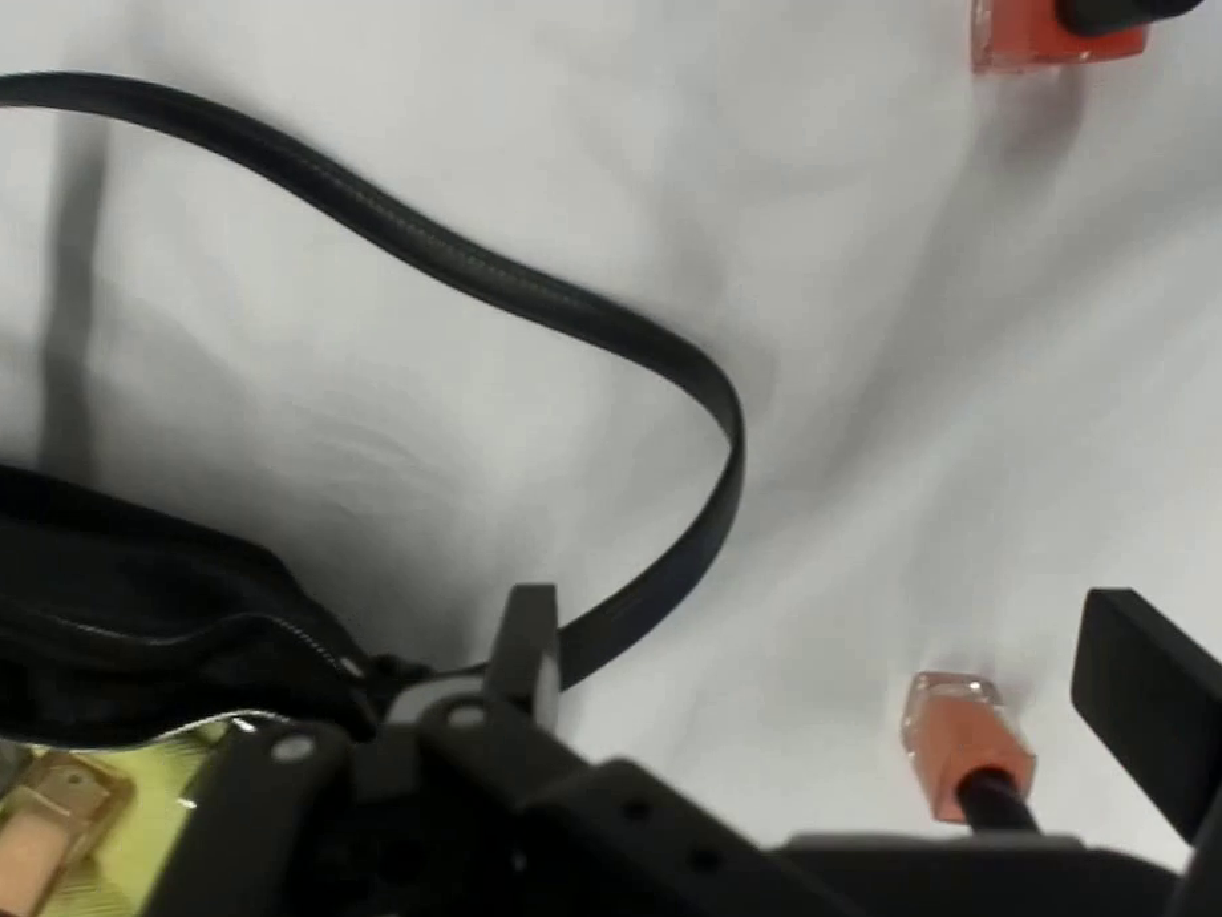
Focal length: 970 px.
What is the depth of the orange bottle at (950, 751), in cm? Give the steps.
Actual size ≈ 4.1 cm
Opposite edges: (906, 751), (1031, 751)
Apparent size = 1031 - 906 = 125 px
Distance from the camera = focal length · actual size / apparent size = 970 · 4.1 / 125 = 31.8 cm
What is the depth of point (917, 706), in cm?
32.2
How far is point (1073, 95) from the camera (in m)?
0.26
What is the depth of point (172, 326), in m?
0.29
